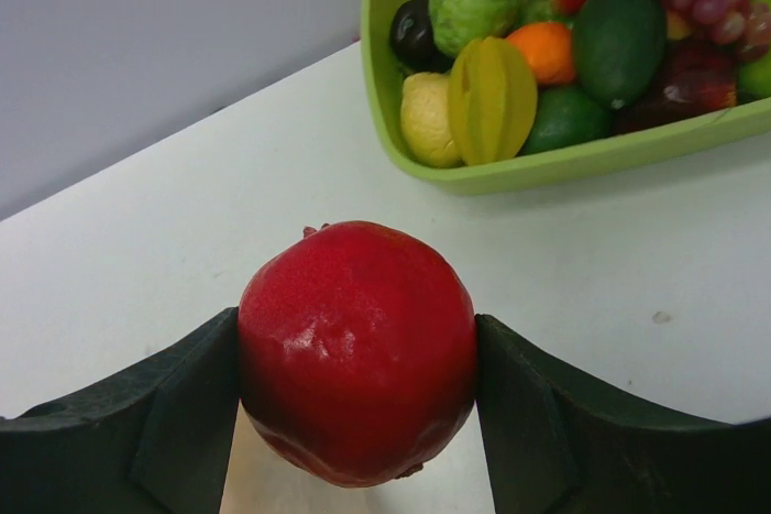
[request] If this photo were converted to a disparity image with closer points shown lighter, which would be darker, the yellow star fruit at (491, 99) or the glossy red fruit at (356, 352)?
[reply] The yellow star fruit.
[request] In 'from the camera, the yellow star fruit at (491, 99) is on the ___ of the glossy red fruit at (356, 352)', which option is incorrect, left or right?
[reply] Left.
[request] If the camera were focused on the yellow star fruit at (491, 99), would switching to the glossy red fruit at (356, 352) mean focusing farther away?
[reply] No.
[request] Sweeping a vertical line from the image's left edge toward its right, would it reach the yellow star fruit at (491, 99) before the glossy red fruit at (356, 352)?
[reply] No.
